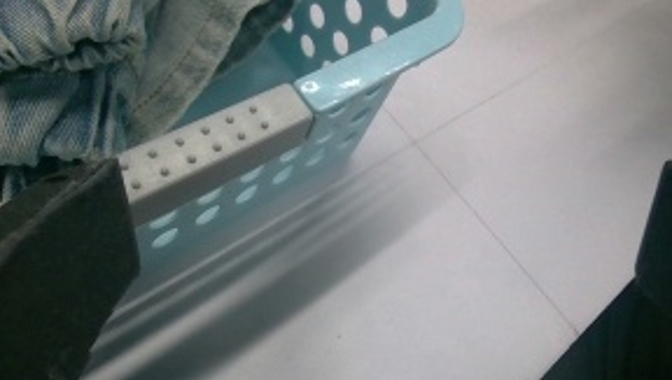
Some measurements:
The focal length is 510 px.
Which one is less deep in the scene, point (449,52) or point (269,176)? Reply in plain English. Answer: It looks like point (269,176) is nearer.
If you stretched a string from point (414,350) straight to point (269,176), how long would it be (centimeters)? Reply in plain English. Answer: About 8.2 cm apart.
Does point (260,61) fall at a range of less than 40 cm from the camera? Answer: Yes.
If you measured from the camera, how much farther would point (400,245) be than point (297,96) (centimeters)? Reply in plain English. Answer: My estimate is 8.1 cm.
